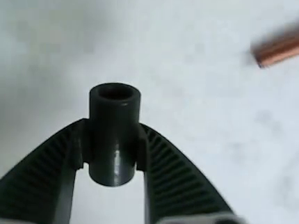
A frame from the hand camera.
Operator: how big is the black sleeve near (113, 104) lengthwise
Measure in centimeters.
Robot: 4.1 cm
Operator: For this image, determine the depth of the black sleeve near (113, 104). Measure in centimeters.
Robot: 11.2 cm
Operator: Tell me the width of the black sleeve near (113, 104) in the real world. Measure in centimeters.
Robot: 2.1 cm
